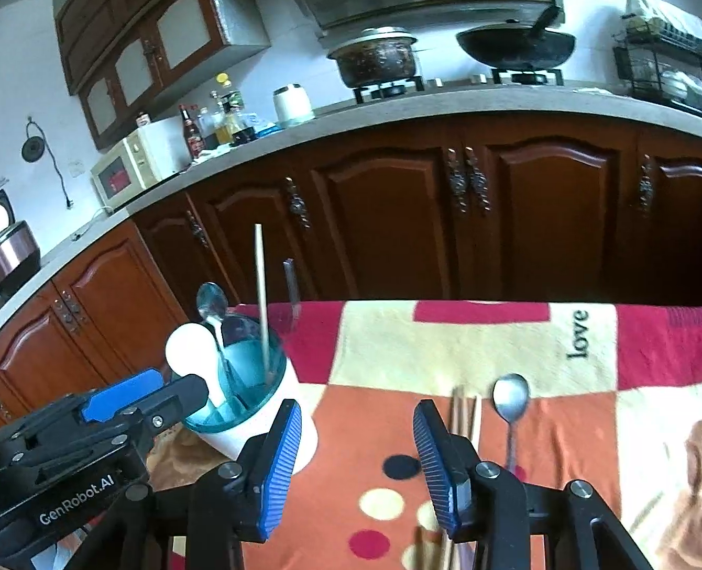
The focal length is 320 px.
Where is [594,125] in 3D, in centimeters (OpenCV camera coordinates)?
(48.1, -34.4, 45.4)

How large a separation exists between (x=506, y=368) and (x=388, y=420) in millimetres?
140

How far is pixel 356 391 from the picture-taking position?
36.5 centimetres

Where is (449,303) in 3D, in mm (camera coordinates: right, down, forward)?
(116, 21, 370)

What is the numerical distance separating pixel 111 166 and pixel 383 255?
54.70 inches

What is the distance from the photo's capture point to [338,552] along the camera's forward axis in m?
0.207

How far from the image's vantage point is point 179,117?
1.239 m

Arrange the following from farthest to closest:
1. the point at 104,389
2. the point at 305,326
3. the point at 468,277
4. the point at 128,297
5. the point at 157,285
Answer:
the point at 157,285 > the point at 128,297 > the point at 468,277 > the point at 305,326 > the point at 104,389

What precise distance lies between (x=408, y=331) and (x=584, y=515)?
0.327m

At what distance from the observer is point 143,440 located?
3.86 inches

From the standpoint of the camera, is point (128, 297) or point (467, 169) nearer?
point (467, 169)

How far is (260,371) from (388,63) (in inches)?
31.35

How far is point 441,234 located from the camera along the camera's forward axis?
74.0 centimetres

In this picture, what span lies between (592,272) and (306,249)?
2.494 ft

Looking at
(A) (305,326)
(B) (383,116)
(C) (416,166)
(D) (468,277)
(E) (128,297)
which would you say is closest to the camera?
(A) (305,326)

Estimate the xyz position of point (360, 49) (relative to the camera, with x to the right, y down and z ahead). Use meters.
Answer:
(0.022, -0.617, 0.677)

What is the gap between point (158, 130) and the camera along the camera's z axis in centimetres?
114.5

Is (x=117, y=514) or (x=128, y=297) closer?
(x=117, y=514)

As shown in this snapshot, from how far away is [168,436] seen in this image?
378mm

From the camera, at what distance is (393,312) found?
390mm

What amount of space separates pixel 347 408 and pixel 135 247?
1180 millimetres

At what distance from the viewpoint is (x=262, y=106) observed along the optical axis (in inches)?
48.70

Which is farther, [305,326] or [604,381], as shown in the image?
[305,326]
